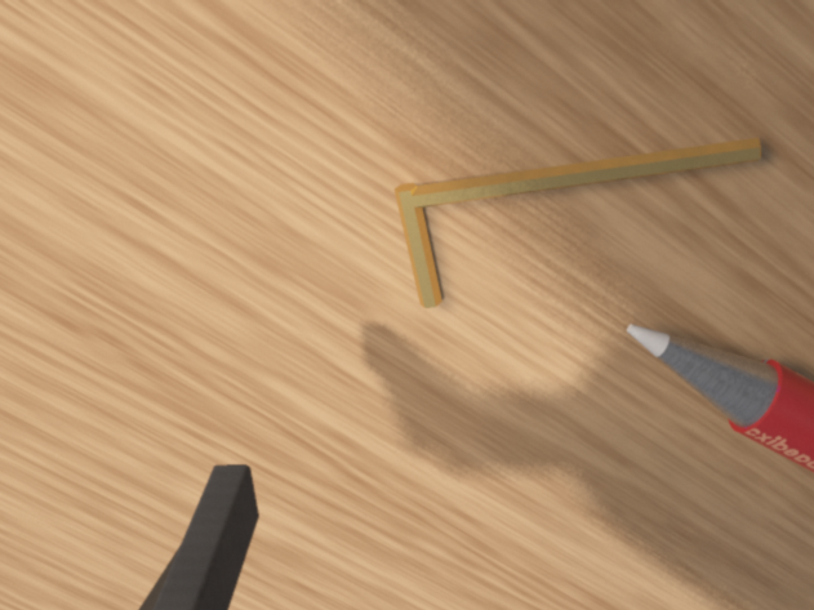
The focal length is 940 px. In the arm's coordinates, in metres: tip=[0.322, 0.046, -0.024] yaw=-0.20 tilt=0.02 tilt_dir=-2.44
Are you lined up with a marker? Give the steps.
Marker: pixel (808, 422)
Spot straight below the gripper: (556, 289)
Offset right in the picture ≈ 0.054 m
Offset up in the picture ≈ -0.024 m
Picture right, in the arm's axes = (cos(yaw), sin(yaw)) = (cos(-0.20), sin(-0.20)) = (0.980, -0.199)
Picture up, in the arm's axes = (-sin(yaw), cos(yaw)) = (0.199, 0.980)
Move = offset right × picture right + offset up × picture up = 0.054 × (0.980, -0.199) + (-0.024) × (0.199, 0.980) = (0.048, -0.034) m
New position = tip + move = (0.322, 0.046) + (0.048, -0.034) = (0.370, 0.012) m
Distance to move = √(0.048² + (-0.034)²) = 0.059 m
Lined up (within 0.02 m)? 0.059 ≥ 0.02, so no
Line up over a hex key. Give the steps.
Hex key: pixel (545, 181)
Spot straight below the gripper: (556, 289)
Offset right in the picture ≈ -0.003 m
Offset up in the picture ≈ 0.026 m
Picture right, in the arm's axes = (cos(yaw), sin(yaw)) = (cos(-0.20), sin(-0.20)) = (0.980, -0.199)
Picture up, in the arm's axes = (-sin(yaw), cos(yaw)) = (0.199, 0.980)
Move = offset right × picture right + offset up × picture up = -0.003 × (0.980, -0.199) + 0.026 × (0.199, 0.980) = (0.002, 0.026) m
New position = tip + move = (0.322, 0.046) + (0.002, 0.026) = (0.324, 0.072) m
Distance to move = √(0.002² + 0.026²) = 0.026 m
Already lined up (within 0.02 m)? 0.026 ≥ 0.02, so no
